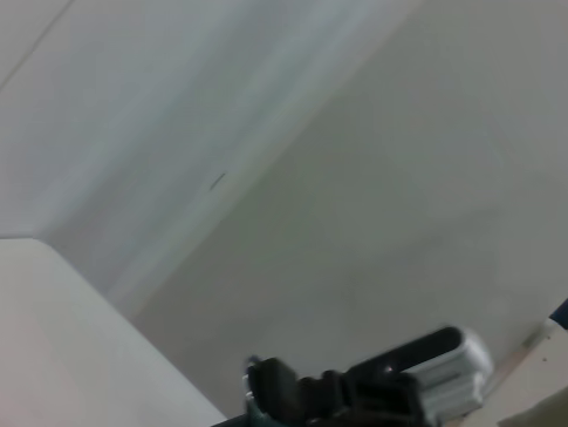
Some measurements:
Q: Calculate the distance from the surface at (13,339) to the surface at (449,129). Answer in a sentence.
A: The distance from the surface at (13,339) to the surface at (449,129) is 1.14 metres.
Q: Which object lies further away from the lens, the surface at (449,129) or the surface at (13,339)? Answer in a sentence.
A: As for the surface at (449,129) and the surface at (13,339), the farther away is the surface at (449,129).
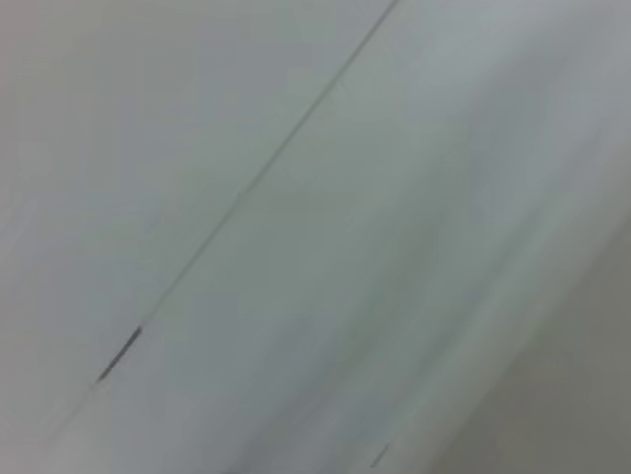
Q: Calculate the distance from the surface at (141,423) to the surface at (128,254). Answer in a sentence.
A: The distance from the surface at (141,423) to the surface at (128,254) is 0.19 metres.
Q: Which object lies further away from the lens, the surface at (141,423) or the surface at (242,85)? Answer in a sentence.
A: As for the surface at (141,423) and the surface at (242,85), the farther away is the surface at (141,423).
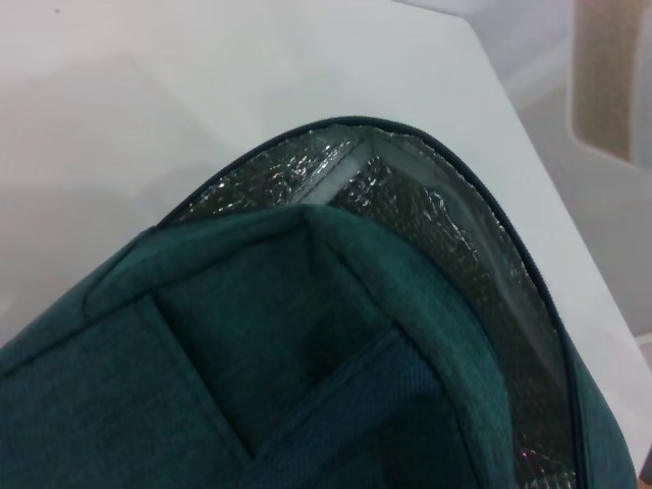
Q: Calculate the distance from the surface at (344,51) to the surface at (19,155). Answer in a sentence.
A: The distance from the surface at (344,51) to the surface at (19,155) is 0.36 metres.
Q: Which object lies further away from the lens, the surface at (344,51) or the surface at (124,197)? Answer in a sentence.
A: As for the surface at (344,51) and the surface at (124,197), the farther away is the surface at (344,51).
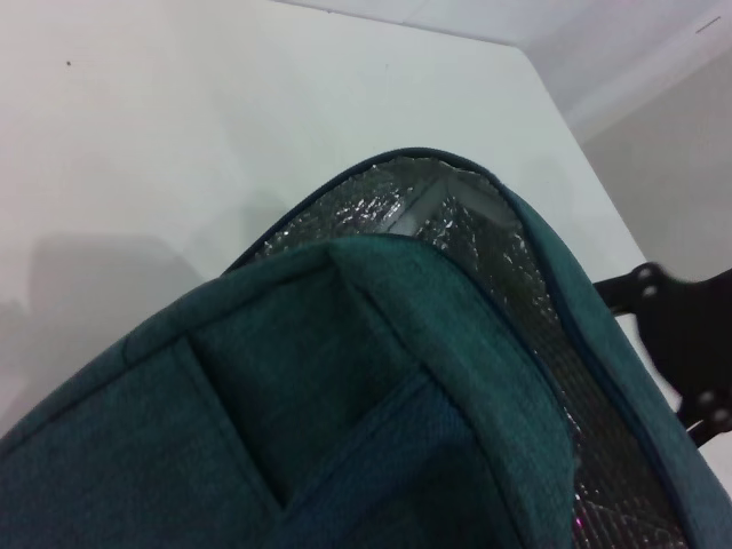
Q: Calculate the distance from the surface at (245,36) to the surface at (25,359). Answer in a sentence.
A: The distance from the surface at (245,36) to the surface at (25,359) is 0.29 metres.
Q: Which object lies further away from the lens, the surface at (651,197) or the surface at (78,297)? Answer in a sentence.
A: As for the surface at (651,197) and the surface at (78,297), the farther away is the surface at (651,197).
